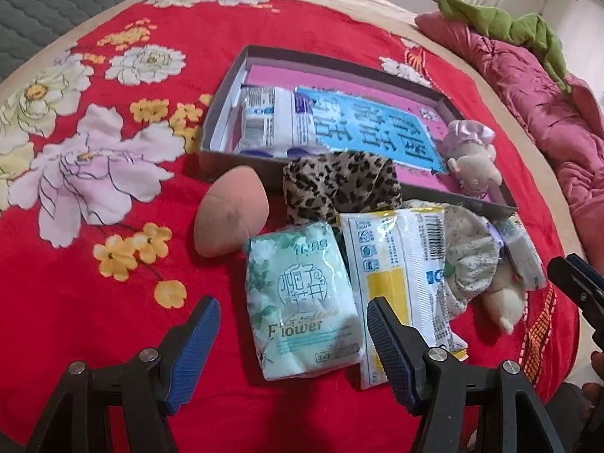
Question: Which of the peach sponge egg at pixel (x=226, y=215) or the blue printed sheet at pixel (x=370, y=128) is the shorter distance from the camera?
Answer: The peach sponge egg

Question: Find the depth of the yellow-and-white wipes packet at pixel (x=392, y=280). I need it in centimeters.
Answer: Approximately 14.0 cm

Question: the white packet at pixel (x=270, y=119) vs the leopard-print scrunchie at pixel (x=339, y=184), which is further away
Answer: The white packet

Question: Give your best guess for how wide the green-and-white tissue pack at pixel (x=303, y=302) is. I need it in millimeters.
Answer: Approximately 54 mm

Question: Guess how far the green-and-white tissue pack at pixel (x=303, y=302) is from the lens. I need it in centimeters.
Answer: Approximately 12.6 cm

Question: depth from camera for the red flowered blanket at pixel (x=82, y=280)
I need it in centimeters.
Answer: Approximately 12.2 cm

